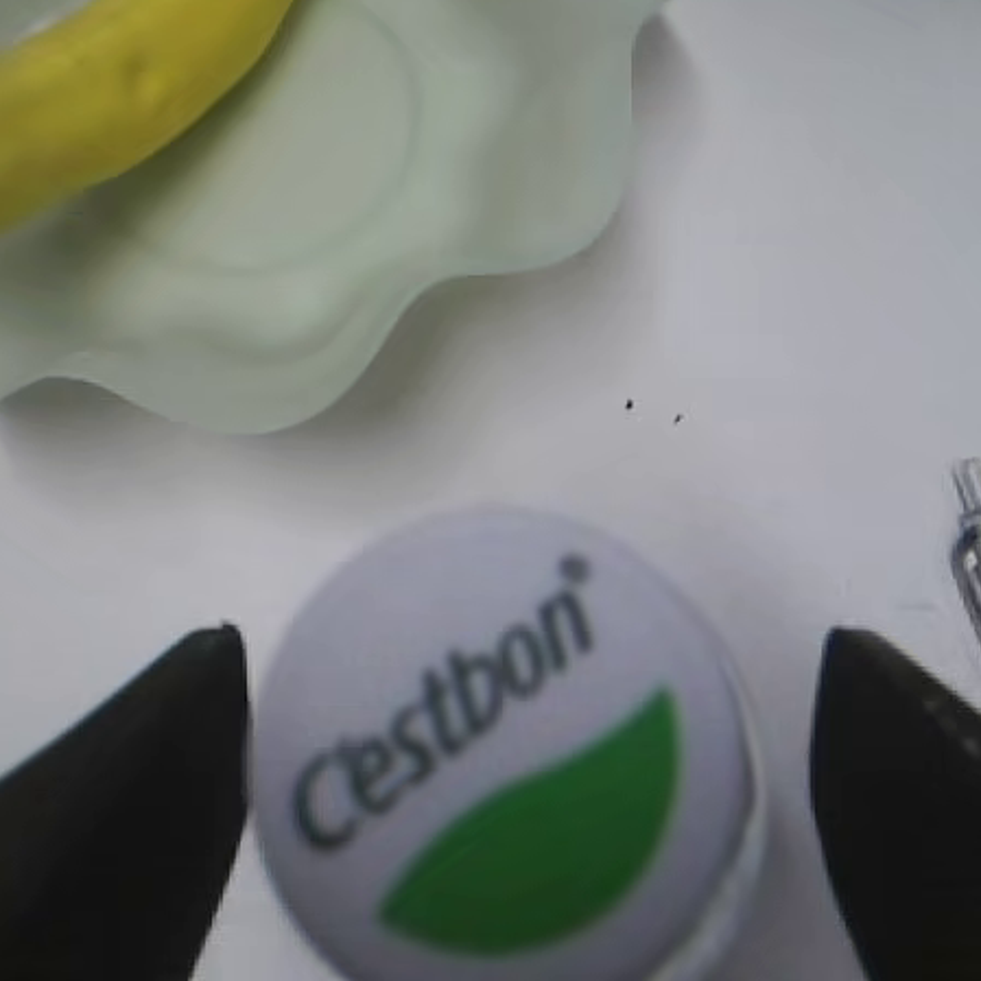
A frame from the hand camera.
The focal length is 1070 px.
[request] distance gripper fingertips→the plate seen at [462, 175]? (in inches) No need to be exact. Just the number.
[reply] 7
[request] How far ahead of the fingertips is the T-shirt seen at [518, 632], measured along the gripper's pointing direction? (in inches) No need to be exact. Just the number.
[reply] can't see any T-shirt
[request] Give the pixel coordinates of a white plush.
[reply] white plush not visible
